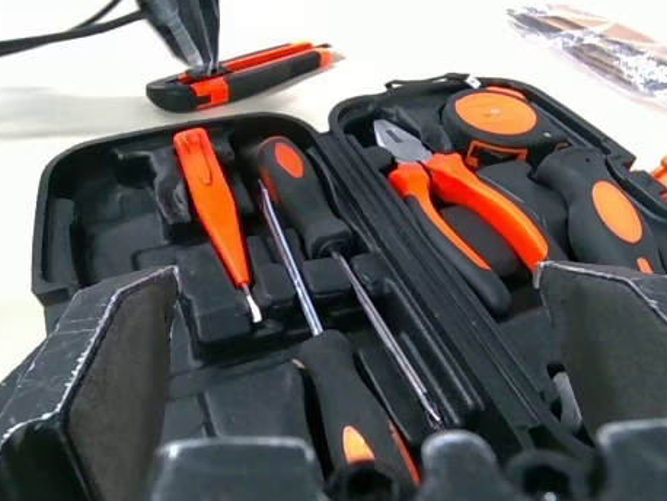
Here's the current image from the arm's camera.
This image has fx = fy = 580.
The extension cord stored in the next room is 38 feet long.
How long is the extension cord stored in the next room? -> The extension cord is 38 feet long.
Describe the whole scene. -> A black tool case with orange and black hand tools, including screwdrivers, pliers and a tape measure, sits on a white surface. A utility knife lies behind the case, and a clear plastic package is at the top right. Dark gripper parts show along the bottom and sides of the view.
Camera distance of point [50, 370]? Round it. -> 6 centimetres
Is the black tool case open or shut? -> The tool case is open.
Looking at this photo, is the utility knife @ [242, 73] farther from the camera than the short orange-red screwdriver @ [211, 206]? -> Yes
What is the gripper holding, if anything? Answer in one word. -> Nothing
